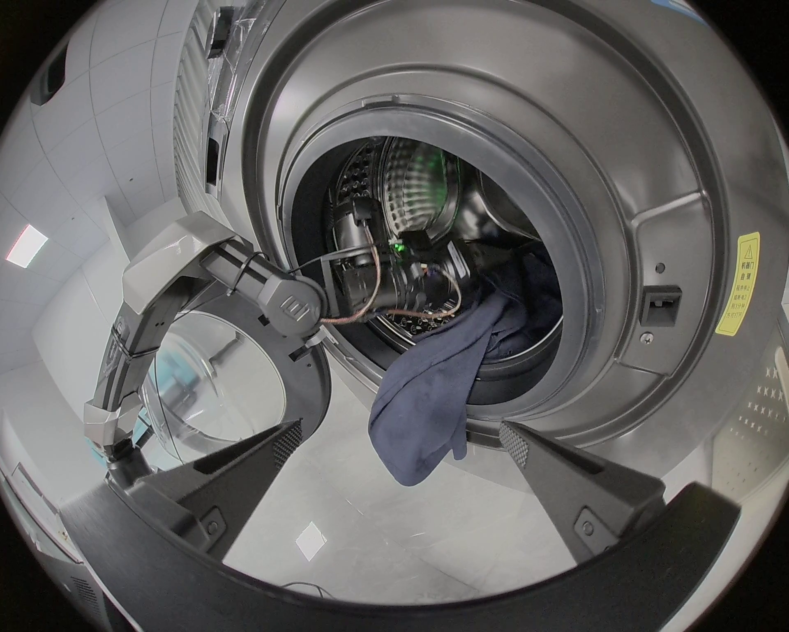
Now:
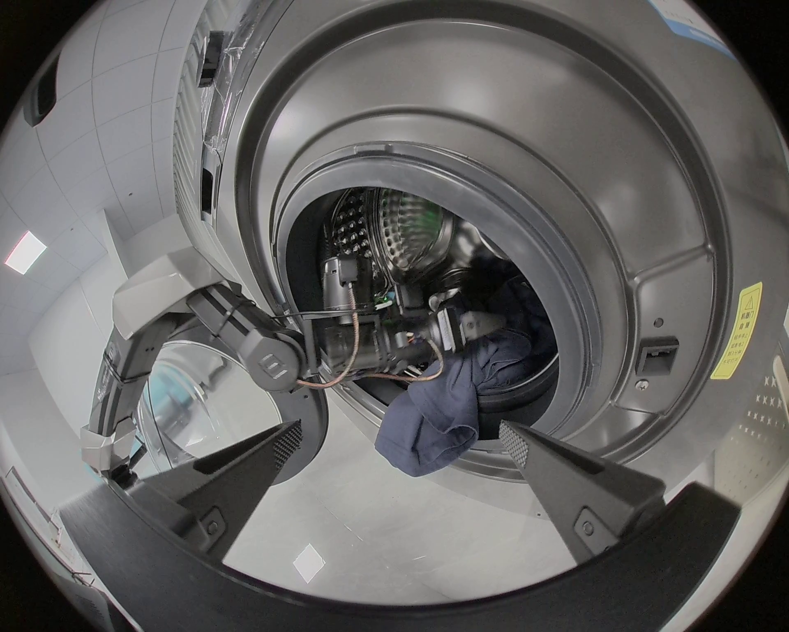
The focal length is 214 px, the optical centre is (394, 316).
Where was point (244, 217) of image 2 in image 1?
[250, 185]
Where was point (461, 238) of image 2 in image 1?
[466, 211]
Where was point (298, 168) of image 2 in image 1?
[306, 126]
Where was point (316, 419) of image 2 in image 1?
[319, 389]
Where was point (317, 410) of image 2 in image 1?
[320, 381]
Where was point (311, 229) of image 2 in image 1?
[316, 192]
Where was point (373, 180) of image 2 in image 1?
[380, 129]
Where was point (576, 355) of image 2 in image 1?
[581, 302]
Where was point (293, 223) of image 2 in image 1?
[299, 182]
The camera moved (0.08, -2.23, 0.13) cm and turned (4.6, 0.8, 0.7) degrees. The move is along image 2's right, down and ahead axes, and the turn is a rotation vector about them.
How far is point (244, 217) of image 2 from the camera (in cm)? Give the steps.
Match in image 1: (250, 185)
Lens distortion: too large to triangulate
Depth by eye ≈ 20.7 cm
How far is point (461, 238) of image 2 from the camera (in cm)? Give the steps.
Match in image 1: (466, 211)
Lens distortion: too large to triangulate
Depth by eye ≈ 37.2 cm
